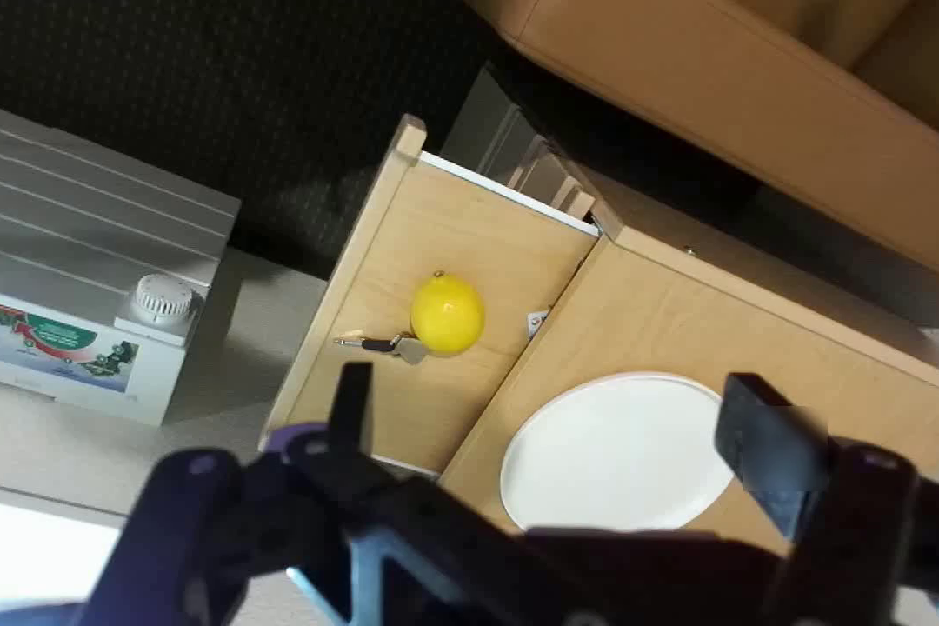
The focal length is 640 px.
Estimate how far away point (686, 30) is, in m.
0.505
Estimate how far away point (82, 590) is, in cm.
68.3
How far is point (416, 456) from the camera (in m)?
0.737
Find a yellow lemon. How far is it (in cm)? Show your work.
Pixel: (449, 314)
Edge pixels: (420, 288), (474, 342)
Size in pixels = sqrt((474 - 420)^2 + (342 - 288)^2) = 76 px
Physical size ≈ 7.2 cm
Depth = focal length * physical size / size in pixels = 640 * 7.2 / 76 = 60.6 cm
